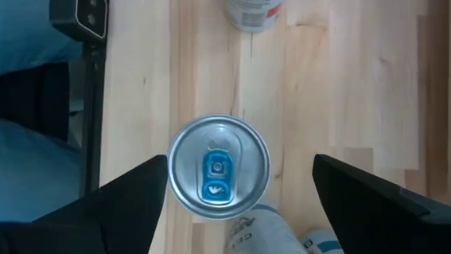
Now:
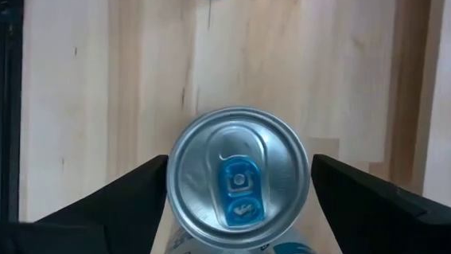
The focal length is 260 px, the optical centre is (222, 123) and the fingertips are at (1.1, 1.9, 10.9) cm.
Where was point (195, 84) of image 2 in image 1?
[241, 104]
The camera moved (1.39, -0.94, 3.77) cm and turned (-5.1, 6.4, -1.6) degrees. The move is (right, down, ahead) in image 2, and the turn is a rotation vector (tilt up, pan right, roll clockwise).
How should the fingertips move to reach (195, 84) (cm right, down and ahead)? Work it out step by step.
Match in image 1: (241, 104)
Lens distortion: small
With the camera's turn undone = (241, 104) rotated by (5.1, -6.4, 1.6) degrees = (213, 81)
Disparity in x = 213 - 195 = 18 px
Pixels from centre = 213 - 222 = -9 px
Depth = (focal length * move right - pixels from centre * move ahead) / disparity = (260 * 1.39 - (-9) * 3.77) / 18 = (361.4 - (-33.93)) / 18 = 395.33 / 18 = 22.0 cm
Right of the camera = (x - centre x) * depth / focal length = (195 - 222) * 22.0 / 260 = -2.3 cm
Down from the camera = (y - centre y) * depth / focal length = (84 - 123) * 22.0 / 260 = -3.3 cm
Offset = (right, down, depth) - fingertips = (-2.3, -3.3, 22.0) - (1.1, 1.9, 10.9) = (-3.4, -5.2, 11.1) cm
Between the fingers? no
